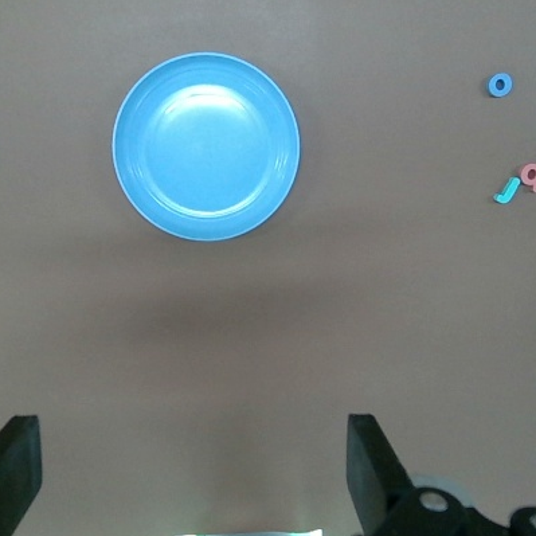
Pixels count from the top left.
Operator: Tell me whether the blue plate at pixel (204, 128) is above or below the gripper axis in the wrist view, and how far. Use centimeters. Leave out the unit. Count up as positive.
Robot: 13.5
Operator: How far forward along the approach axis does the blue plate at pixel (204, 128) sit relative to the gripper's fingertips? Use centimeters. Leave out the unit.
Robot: 41.1
